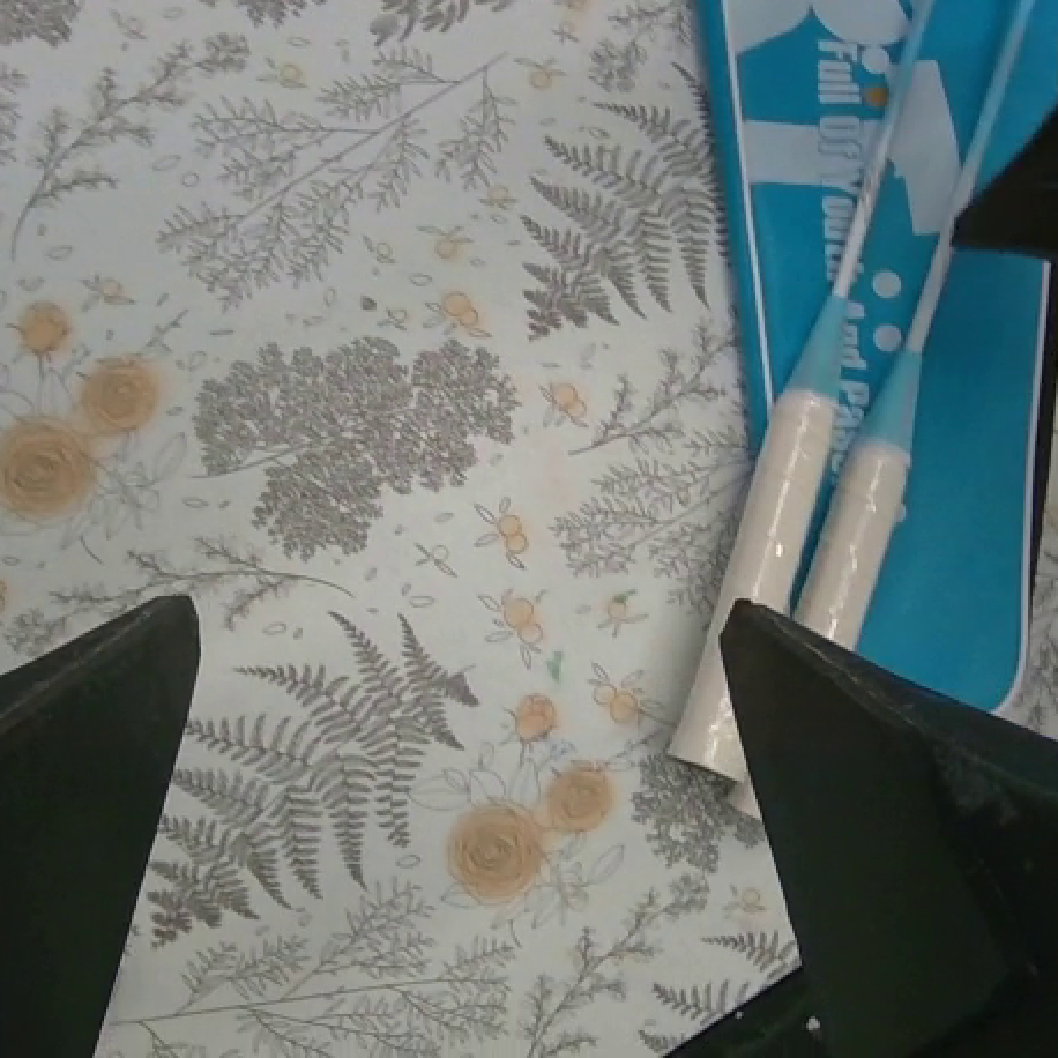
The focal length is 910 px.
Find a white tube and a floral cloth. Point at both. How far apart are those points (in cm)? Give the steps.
White tube: at (844, 574), depth ≈ 36.6 cm
Floral cloth: at (280, 285), depth ≈ 37.0 cm
Gap across the image ≈ 25.8 cm
Depth gap = 37.0 − 36.6 = 0.4 cm
Distance = √(gap across the image² + depth gap²) = √(25.8² + 0.4²) = 25.8 cm
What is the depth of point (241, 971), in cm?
35.4
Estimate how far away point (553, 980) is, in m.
0.375
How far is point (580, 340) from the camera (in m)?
0.391
